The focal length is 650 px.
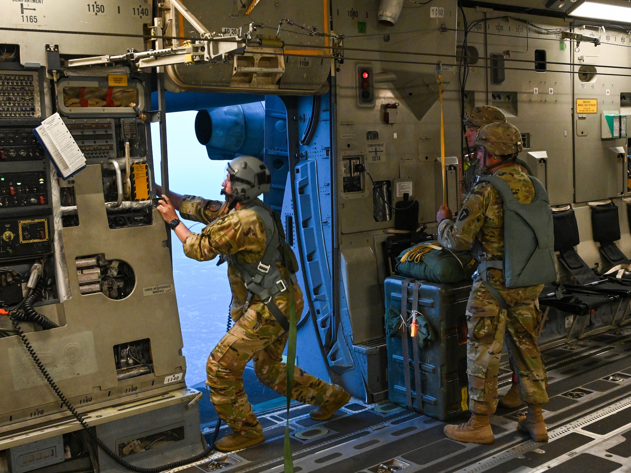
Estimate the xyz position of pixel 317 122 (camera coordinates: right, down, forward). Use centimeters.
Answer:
(1, -92, 527)

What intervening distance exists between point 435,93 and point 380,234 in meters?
1.31

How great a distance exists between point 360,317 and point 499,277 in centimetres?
140

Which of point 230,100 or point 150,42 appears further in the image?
point 230,100

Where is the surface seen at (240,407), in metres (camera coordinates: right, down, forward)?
(-0.48, 1.11, 4.23)

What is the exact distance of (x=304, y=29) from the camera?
15.6 ft

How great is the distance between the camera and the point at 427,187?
580cm

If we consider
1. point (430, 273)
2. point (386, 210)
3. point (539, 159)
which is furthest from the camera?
point (539, 159)

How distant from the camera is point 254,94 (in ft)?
16.0

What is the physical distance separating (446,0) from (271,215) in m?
2.55

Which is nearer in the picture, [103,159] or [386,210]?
[103,159]

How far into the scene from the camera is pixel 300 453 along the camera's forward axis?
4.27 m

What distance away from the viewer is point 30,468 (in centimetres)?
366

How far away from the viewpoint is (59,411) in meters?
3.83

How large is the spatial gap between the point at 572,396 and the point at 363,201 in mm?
2252

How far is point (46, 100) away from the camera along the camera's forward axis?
3.81 m

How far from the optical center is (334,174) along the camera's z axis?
5190mm

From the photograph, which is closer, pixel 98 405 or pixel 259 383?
pixel 98 405

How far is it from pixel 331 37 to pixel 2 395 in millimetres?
3207

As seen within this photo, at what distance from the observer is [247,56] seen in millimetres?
4382

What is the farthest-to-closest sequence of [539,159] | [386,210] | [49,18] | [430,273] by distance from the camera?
[539,159] → [386,210] → [430,273] → [49,18]

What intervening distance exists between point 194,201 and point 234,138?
177 centimetres

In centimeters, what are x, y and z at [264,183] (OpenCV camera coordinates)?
(-34, -35, 431)
